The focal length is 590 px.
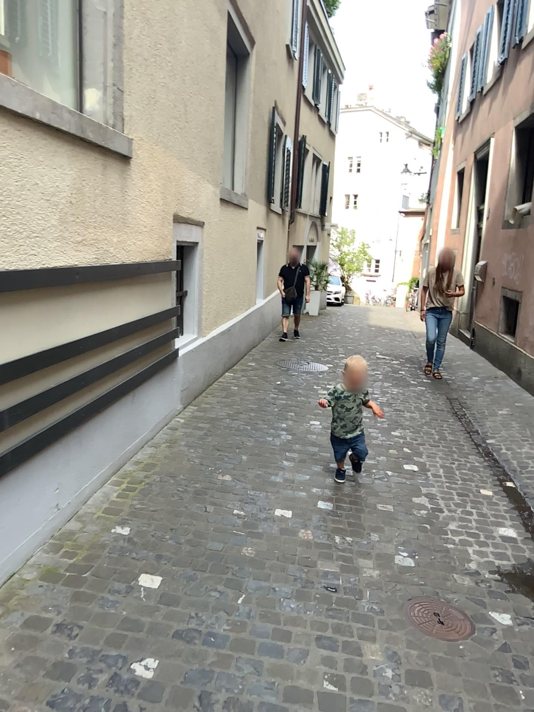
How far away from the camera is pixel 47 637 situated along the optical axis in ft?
6.79

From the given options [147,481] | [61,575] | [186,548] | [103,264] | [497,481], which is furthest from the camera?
[497,481]

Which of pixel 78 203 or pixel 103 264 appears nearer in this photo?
pixel 78 203

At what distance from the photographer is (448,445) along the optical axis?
4.84 metres

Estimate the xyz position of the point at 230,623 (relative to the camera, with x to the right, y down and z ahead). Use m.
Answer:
(-0.14, 1.06, 2.29)

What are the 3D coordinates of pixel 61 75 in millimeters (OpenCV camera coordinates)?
(-1155, -1540, 3334)

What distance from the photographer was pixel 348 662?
84.6 inches

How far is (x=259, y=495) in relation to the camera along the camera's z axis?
3.53m

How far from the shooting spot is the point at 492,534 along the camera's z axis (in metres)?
3.34

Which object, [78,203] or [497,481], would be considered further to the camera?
[497,481]

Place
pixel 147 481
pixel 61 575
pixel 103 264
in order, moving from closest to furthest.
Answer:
pixel 61 575
pixel 103 264
pixel 147 481

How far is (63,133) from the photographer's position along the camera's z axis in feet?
8.78

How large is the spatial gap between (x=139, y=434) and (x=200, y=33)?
3322 millimetres

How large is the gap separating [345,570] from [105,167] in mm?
2410

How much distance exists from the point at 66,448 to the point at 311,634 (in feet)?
4.68

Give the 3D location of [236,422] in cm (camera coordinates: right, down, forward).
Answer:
(-25, 62, 495)

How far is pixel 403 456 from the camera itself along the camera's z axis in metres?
4.51

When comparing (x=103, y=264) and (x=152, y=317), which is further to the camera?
(x=152, y=317)

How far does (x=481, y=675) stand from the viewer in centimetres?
218

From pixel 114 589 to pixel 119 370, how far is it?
1.46 m

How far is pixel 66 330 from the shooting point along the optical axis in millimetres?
2863

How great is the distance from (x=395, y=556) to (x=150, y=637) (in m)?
1.36

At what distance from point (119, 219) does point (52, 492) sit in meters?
1.59
